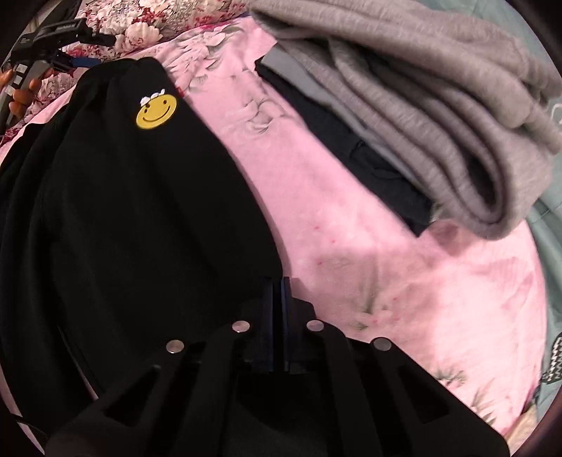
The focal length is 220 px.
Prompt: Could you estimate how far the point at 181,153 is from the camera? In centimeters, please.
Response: Looks like 15 centimeters.

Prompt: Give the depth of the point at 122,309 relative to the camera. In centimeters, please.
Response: 11 centimeters from the camera.

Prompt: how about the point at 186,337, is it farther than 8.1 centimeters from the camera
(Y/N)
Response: Y

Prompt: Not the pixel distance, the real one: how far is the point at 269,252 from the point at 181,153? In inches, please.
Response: The distance is about 4 inches.

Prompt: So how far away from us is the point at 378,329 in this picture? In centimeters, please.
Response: Somewhere near 12 centimeters.

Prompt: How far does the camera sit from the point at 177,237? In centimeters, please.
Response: It's about 13 centimeters away.

